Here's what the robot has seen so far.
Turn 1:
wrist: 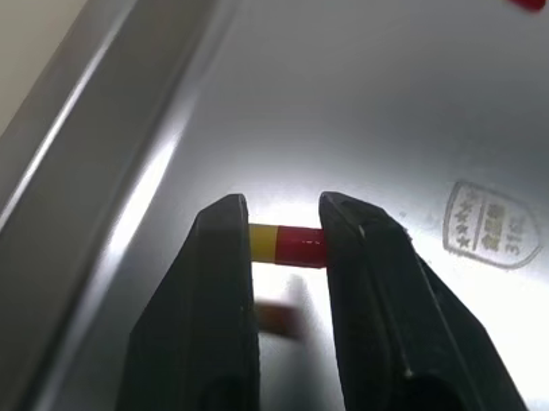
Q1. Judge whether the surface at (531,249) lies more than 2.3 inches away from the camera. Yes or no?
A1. Yes.

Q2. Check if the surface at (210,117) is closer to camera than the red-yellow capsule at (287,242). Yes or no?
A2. No.

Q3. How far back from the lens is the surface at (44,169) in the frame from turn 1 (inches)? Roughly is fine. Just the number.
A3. 4

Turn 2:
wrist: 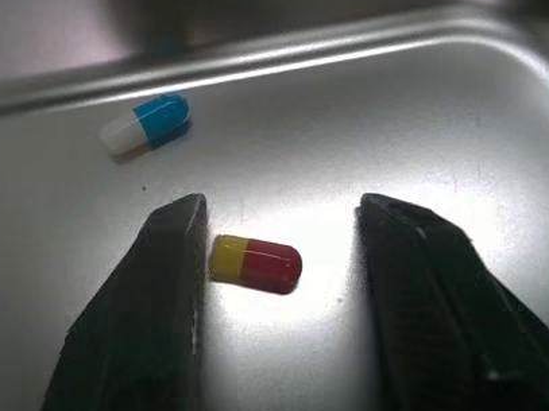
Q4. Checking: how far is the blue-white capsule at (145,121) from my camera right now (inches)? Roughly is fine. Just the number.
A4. 4

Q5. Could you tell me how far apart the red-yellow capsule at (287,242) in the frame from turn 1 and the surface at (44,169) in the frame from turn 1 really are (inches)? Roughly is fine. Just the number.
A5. 2

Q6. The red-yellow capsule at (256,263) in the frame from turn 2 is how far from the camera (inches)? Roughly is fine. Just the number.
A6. 4

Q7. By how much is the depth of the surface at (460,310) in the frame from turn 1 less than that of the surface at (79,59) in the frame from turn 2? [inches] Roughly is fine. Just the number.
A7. 2

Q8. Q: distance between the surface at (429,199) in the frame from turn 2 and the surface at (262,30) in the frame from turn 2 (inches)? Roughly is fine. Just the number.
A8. 2

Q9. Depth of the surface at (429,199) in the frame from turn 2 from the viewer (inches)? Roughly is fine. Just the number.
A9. 4

